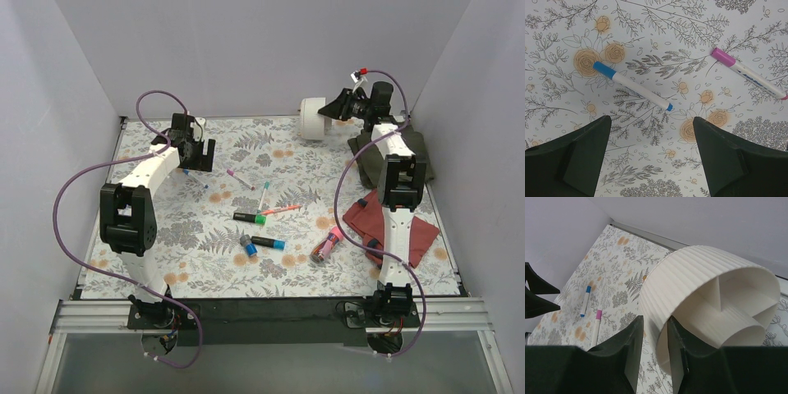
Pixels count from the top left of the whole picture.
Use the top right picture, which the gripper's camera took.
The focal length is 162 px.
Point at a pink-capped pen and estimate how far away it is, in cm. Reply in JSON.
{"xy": [747, 73], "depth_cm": 21.1}
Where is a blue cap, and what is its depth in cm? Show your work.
Location: (604, 70)
Edge pixels: (594, 63), (613, 75)
Span in pixels = √((613 − 594)² + (75 − 63)²) = 22 px
Real span ≈ 3.0 cm
Distance = focal length × real span / span in pixels = 162 × 3.0 / 22 = 22.1 cm
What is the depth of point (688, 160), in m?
0.260
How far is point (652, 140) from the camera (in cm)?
25.2
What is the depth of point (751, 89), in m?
0.227
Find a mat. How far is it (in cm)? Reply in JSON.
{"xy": [651, 122], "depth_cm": 24.5}
